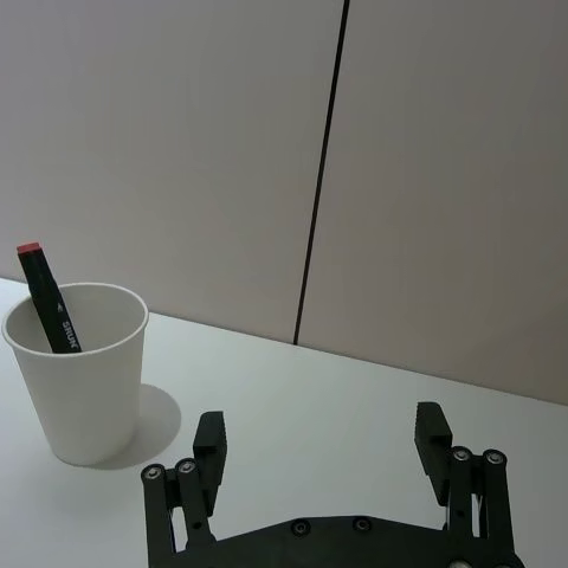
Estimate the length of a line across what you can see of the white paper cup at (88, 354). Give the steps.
Actual span ≈ 12.9 cm
Endpoints: (60, 286), (126, 444)
Span in the image = √((126 - 60)² + (444 - 286)²) = 171 px
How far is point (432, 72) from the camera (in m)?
0.36
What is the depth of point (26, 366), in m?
0.29
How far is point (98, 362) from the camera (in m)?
0.29
